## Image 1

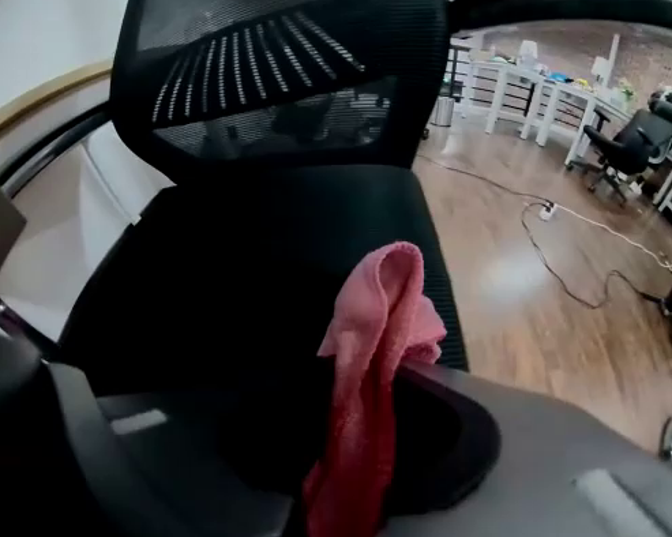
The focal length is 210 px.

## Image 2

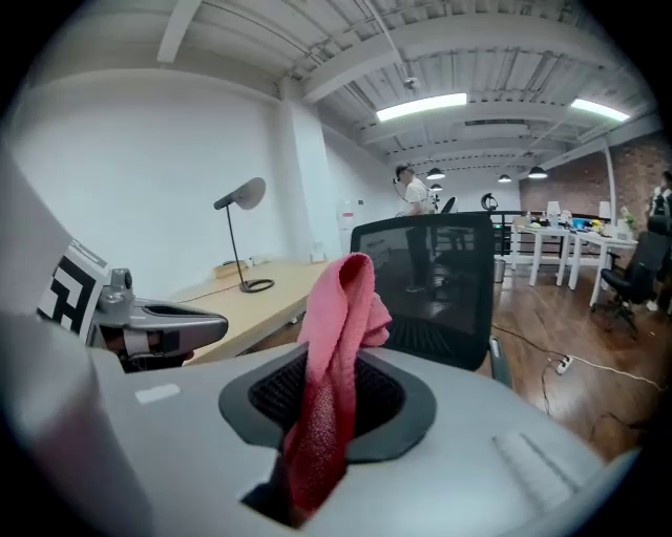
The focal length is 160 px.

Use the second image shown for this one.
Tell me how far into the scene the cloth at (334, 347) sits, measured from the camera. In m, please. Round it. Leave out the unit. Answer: 0.09
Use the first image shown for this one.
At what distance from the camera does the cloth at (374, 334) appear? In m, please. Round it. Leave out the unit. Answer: 0.09
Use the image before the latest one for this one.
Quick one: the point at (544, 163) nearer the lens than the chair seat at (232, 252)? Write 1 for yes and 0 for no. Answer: 0
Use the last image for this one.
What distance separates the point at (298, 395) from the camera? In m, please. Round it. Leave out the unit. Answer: 0.08
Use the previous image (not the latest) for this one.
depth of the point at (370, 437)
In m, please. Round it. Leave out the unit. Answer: 0.09
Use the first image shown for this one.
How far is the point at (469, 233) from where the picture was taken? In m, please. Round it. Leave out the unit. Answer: 0.77
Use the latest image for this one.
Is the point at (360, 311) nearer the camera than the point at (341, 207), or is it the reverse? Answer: point at (360, 311)
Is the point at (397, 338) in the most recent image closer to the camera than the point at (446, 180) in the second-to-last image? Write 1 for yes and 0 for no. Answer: 1
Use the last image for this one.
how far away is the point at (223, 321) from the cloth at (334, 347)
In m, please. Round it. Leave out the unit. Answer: 0.14
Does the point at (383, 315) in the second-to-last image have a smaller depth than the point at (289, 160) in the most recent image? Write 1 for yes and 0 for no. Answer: 1
